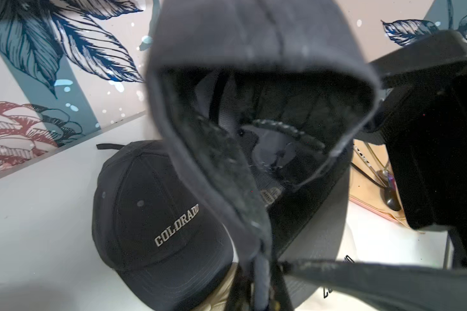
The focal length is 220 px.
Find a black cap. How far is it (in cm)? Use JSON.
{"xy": [162, 240], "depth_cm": 30.6}
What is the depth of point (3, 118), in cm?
39.1
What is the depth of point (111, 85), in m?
0.509
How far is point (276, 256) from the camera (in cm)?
9.2
